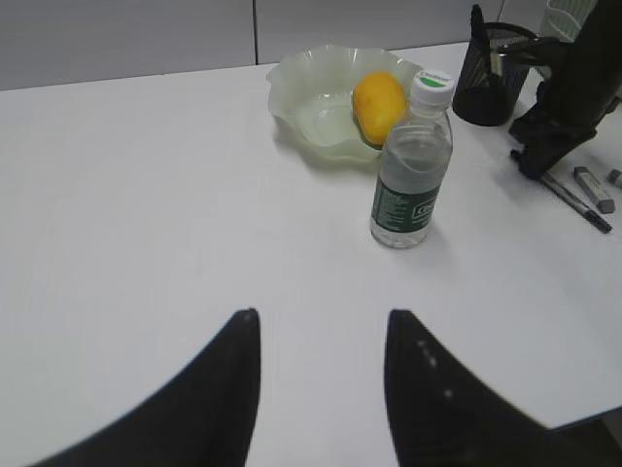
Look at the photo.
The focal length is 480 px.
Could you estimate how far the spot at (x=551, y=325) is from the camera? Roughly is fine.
The depth is 16 inches.

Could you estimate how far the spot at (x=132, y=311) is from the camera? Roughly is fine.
The depth is 16 inches.

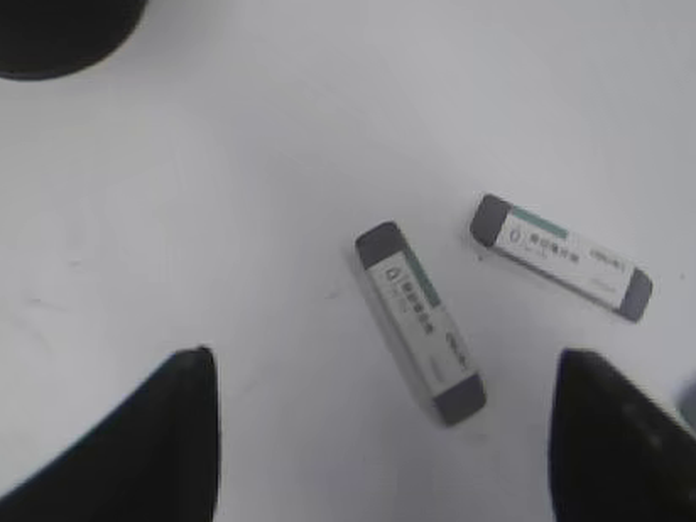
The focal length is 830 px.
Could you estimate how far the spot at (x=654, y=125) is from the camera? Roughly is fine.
The depth is 12 inches.

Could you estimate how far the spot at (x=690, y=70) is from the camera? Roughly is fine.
The depth is 12 inches.

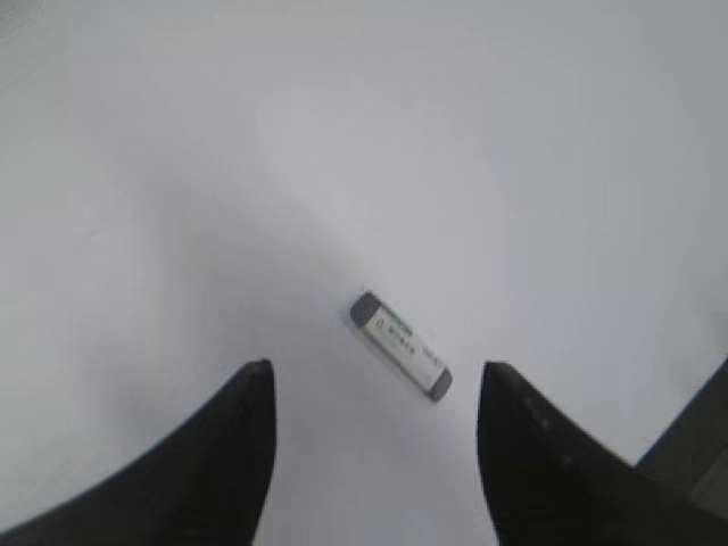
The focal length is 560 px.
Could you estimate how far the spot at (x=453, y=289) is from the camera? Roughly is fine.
The depth is 12 inches.

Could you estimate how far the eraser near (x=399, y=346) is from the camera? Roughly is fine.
The depth is 11 inches.

